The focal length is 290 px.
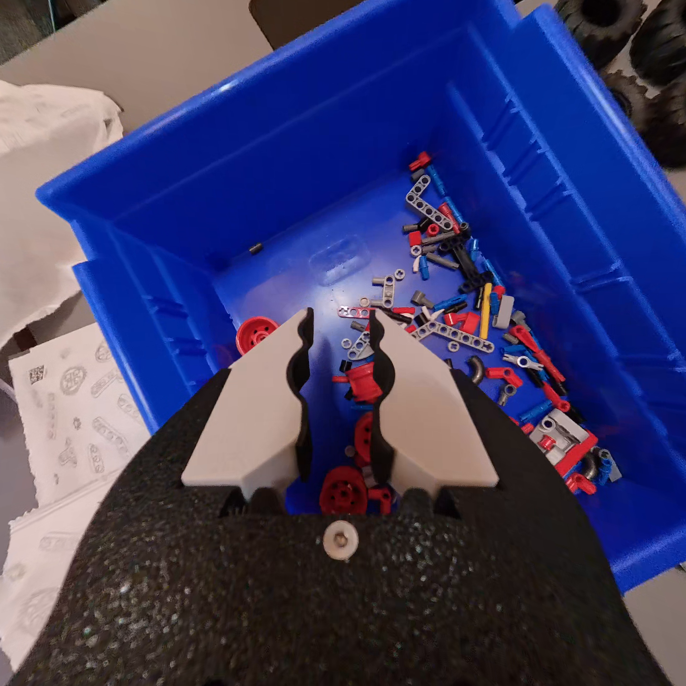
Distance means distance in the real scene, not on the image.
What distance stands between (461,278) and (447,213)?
4.6cm

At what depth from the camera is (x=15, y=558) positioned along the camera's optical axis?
0.466 feet

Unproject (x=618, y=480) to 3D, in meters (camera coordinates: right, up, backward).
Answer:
(0.180, -0.090, -0.188)

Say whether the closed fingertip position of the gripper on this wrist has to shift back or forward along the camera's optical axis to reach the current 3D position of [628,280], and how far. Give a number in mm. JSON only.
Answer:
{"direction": "back", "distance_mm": 24}

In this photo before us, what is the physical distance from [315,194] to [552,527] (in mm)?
203

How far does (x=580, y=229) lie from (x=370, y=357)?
131 millimetres

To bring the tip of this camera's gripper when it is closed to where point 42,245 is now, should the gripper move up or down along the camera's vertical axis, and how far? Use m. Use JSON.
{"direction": "up", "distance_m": 0.052}

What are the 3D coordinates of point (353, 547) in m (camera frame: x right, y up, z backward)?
(0.002, -0.036, -0.050)

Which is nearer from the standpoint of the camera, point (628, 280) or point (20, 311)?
point (628, 280)

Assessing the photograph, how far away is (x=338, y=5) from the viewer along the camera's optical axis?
0.222 m

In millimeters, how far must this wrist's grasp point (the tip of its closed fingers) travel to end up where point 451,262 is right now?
99

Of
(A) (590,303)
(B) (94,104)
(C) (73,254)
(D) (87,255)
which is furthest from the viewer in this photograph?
(C) (73,254)

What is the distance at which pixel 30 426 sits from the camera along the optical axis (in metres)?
0.188

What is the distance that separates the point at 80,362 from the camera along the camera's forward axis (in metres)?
0.187

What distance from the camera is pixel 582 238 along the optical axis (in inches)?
5.44

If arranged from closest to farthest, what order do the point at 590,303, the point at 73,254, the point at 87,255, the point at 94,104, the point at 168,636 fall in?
the point at 168,636 < the point at 87,255 < the point at 590,303 < the point at 94,104 < the point at 73,254

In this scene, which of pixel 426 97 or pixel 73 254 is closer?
pixel 426 97

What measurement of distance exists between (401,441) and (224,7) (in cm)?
34.4

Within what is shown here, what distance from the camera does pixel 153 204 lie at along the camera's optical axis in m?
0.142

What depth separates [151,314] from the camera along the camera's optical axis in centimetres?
13.5

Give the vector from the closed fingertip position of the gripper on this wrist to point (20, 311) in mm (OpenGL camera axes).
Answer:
(-219, 7, -43)

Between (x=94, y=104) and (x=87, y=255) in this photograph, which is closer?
(x=87, y=255)

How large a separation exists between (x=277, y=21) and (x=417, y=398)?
0.309 m

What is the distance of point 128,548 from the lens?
52 millimetres

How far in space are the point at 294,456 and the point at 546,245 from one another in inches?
6.68

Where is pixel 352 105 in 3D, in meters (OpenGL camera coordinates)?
(0.005, 0.121, -0.146)

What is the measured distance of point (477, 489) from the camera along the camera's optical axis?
0.062 metres
